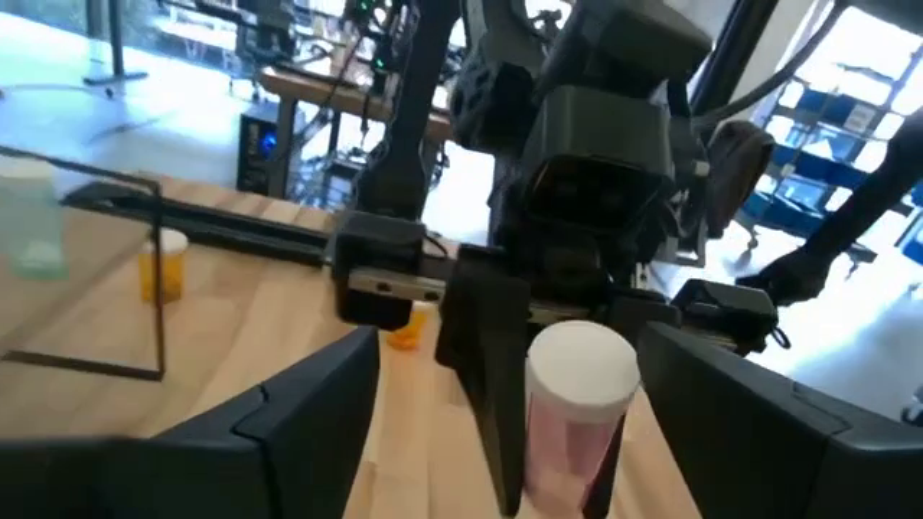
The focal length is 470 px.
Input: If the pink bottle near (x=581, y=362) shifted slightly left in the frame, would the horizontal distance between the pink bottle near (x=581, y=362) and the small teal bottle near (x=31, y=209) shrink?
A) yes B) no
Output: A
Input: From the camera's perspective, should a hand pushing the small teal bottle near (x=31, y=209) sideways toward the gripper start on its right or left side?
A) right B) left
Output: B
